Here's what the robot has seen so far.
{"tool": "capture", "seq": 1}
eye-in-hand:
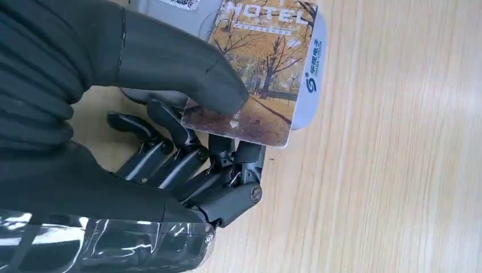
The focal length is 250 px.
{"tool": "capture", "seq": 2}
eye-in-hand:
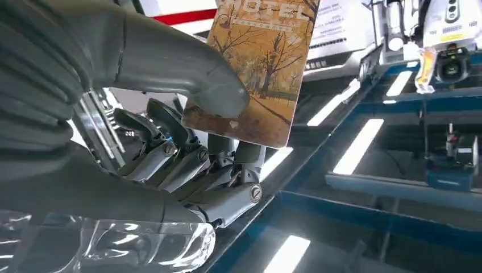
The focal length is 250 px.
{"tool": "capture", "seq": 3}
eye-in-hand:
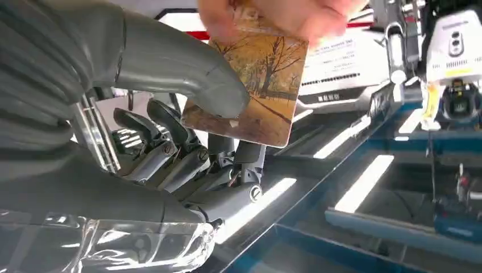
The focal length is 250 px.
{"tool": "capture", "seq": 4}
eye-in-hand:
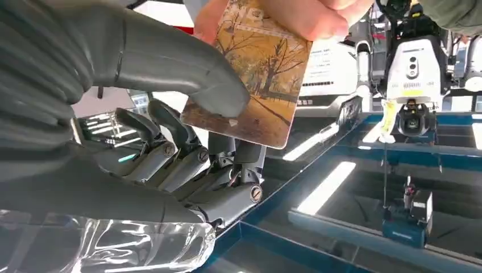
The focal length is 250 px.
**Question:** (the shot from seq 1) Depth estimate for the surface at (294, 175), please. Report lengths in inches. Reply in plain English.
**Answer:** The camera is separated from the surface at (294, 175) by 7.3 inches.

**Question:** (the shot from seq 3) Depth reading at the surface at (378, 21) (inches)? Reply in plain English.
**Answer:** From where the picture was taken, the surface at (378, 21) is about 102.0 inches away.

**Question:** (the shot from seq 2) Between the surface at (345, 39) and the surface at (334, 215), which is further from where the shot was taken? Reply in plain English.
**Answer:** Between the surface at (334, 215) and the surface at (345, 39), the one lying at greater depth is the surface at (345, 39).

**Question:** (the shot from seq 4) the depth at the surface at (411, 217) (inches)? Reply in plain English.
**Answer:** The distance between the lens and the surface at (411, 217) is 66.4 inches.

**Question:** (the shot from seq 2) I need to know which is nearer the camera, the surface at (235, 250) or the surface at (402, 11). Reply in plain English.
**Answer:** Of the surface at (235, 250) and the surface at (402, 11), nearest the camera position is the surface at (402, 11).

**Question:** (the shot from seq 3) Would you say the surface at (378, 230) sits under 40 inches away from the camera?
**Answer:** No.

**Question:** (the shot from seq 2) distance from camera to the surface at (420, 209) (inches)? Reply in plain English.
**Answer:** Judging by eye, the surface at (420, 209) is 80.4 inches from the camera.

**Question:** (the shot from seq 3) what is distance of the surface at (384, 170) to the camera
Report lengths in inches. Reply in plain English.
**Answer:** The camera is separated from the surface at (384, 170) by 112.6 inches.

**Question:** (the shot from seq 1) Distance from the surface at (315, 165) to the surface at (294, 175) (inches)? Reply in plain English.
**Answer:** Measured in 3D, the distance from the surface at (294, 175) to the surface at (315, 165) is 0.8 inches.

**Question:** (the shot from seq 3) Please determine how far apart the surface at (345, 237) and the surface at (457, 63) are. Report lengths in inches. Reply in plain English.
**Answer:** Measured point to point, the surface at (345, 237) and the surface at (457, 63) are 62.6 inches apart.

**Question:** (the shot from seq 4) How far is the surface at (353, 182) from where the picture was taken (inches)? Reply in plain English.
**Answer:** From the lens, the surface at (353, 182) is about 124.5 inches away.

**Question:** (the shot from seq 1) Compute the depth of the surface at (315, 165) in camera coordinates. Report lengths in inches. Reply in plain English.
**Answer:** The surface at (315, 165) lies at roughly 7.5 inches from the camera.

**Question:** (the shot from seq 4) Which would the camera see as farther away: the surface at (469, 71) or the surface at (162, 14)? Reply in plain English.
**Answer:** From the camera's viewpoint, the farther of the surface at (469, 71) and the surface at (162, 14) is the surface at (162, 14).

